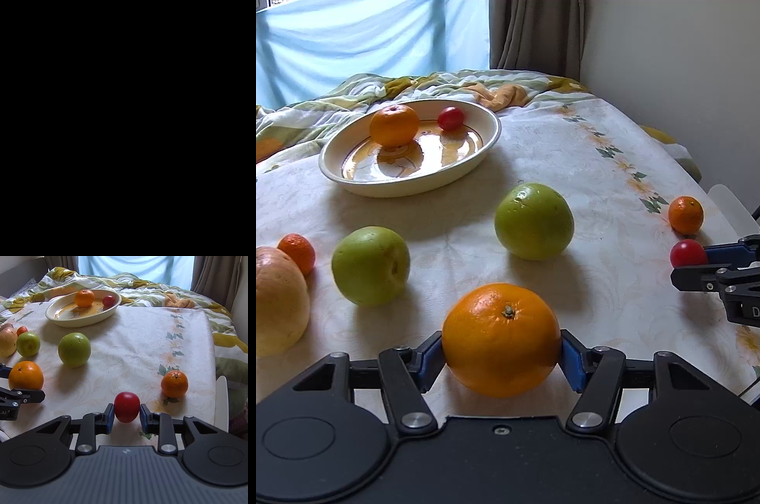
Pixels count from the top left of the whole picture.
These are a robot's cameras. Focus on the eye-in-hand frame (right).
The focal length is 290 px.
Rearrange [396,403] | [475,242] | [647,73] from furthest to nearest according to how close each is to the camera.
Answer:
[647,73], [475,242], [396,403]

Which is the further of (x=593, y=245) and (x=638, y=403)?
(x=593, y=245)

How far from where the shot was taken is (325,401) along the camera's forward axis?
5.7 cm

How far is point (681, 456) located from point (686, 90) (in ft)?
3.20

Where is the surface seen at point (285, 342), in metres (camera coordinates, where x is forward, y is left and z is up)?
(0.132, 0.137, -0.053)

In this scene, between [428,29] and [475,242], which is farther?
[428,29]

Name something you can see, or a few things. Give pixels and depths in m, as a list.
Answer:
- small tomato (451, 117): 0.310 m
- bowl (490, 145): 0.250 m
- apple (264, 300): 0.116 m

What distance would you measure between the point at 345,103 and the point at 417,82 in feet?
1.09

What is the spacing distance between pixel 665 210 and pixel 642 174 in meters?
0.06

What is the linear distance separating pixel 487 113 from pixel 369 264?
0.23 m

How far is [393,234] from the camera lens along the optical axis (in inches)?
6.70

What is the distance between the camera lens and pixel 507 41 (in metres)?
1.11

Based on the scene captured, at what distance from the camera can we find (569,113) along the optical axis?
1.320 feet

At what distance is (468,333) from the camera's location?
0.373 feet

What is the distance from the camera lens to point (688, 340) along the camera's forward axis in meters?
0.17

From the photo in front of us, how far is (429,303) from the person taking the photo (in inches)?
7.16

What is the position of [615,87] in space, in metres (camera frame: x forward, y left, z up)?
(0.993, -0.440, 0.683)

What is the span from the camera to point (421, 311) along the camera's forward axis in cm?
17.8
